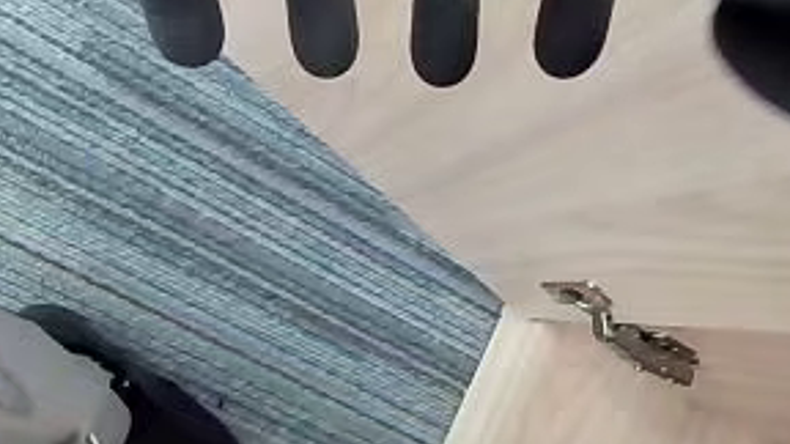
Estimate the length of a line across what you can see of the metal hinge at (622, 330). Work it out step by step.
Actual span: about 10.5 cm
Endpoints: (547, 282), (692, 375)
Span in the image = sqrt((692 - 547)^2 + (375 - 282)^2) = 172 px
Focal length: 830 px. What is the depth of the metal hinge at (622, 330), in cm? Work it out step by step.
Distance from the camera = focal length * actual span / span in the image = 830 * 10.5 / 172 = 50.7 cm
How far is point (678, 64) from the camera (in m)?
0.260
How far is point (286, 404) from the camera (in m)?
0.597
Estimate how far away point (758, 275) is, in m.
0.343
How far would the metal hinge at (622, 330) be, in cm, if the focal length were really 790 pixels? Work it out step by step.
Distance from the camera = focal length * actual span / span in the image = 790 * 10.5 / 172 = 48.2 cm
